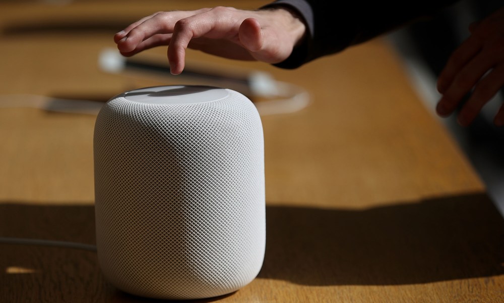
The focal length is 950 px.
Depth comparison between the mesh fabric speaker cover and pixel (78, 195): which is farther?
(A) the mesh fabric speaker cover
(B) pixel (78, 195)
B
is the camera less than 200 cm away from pixel (201, 163)
(A) No
(B) Yes
B
Between pixel (185, 154) and pixel (378, 224), which is at greater depth?
(A) pixel (185, 154)
(B) pixel (378, 224)
B
How far are pixel (78, 195) and the mesh fabric speaker cover seen at (180, 195) from each other?
(A) 24.1 cm
(B) 47.7 cm
(C) 33.9 cm
(D) 17.2 cm
C
how far between pixel (185, 154) and pixel (201, 163)
1.6 cm.
